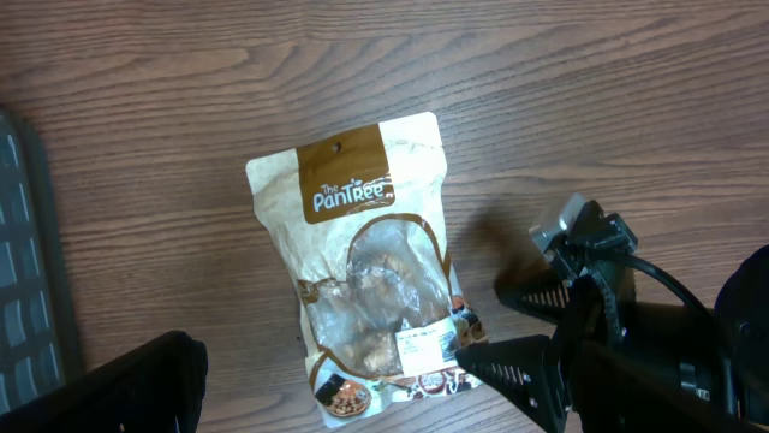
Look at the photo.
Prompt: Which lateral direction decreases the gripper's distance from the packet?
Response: left

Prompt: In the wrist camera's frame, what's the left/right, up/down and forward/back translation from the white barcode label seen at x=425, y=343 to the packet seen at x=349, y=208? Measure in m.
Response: left by 0.058 m, up by 0.103 m and back by 0.010 m

